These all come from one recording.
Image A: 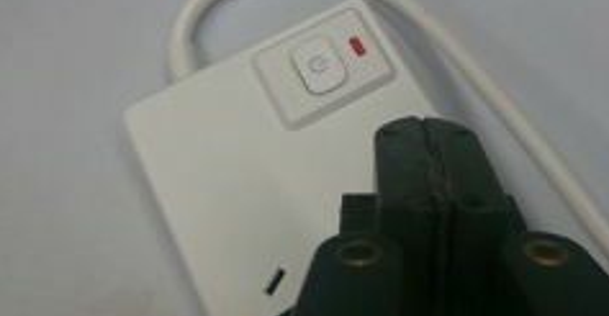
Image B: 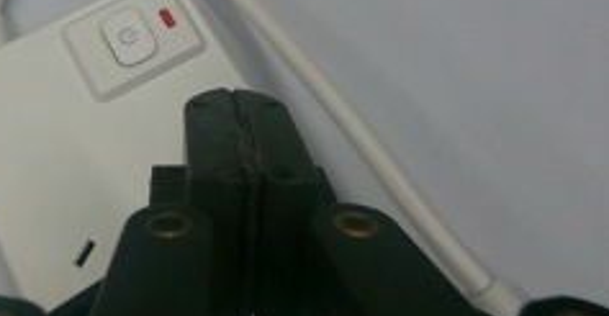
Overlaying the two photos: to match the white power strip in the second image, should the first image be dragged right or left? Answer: Left
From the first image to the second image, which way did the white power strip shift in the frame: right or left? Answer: Left
